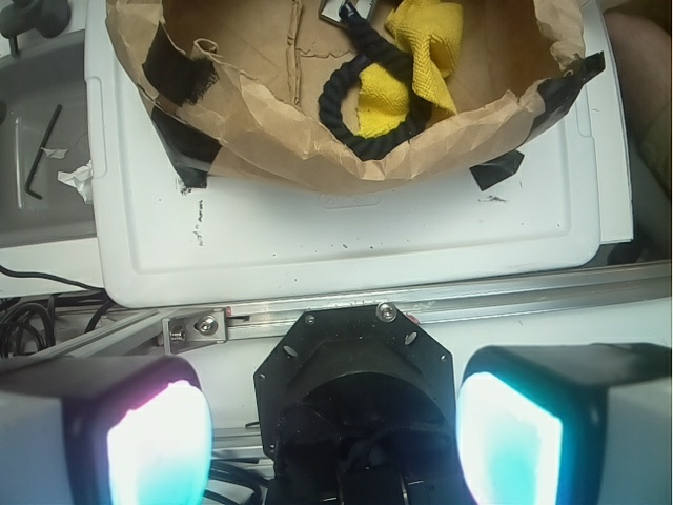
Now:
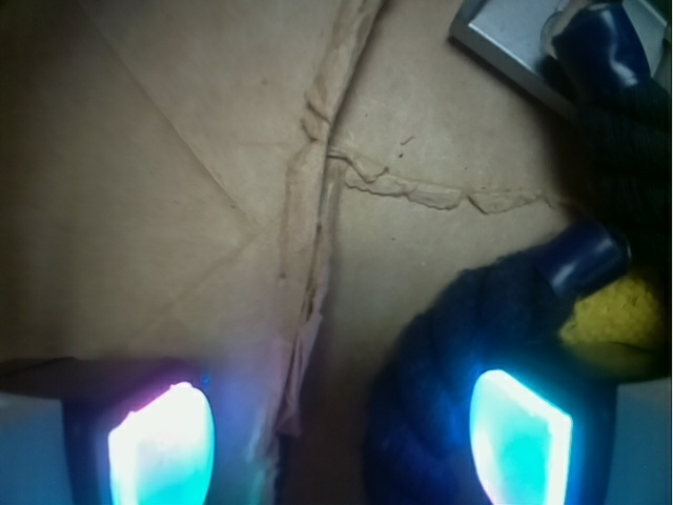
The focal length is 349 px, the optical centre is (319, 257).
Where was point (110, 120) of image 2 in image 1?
[234, 48]
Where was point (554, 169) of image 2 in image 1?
[351, 44]
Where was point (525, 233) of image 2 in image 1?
[346, 60]
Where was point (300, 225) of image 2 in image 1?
[291, 66]
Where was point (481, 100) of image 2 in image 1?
[330, 31]
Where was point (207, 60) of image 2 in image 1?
[259, 30]
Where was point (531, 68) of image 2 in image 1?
[339, 20]
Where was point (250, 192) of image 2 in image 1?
[277, 61]
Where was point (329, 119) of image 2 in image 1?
[294, 39]
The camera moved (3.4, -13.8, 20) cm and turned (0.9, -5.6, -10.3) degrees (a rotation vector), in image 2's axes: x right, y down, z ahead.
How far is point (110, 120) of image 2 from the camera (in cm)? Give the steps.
Same point in image 1: (234, 48)
Lens distortion: too large to triangulate
Depth ≈ 7.2 cm
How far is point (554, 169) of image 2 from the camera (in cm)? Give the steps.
Same point in image 1: (351, 44)
Lens distortion: too large to triangulate
Depth ≈ 6.5 cm
